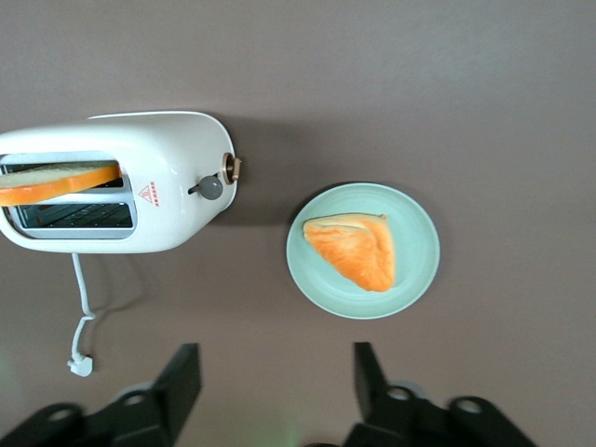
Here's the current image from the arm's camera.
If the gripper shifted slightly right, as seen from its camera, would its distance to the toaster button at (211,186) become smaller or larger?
larger
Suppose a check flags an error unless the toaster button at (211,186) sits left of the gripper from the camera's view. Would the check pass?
yes
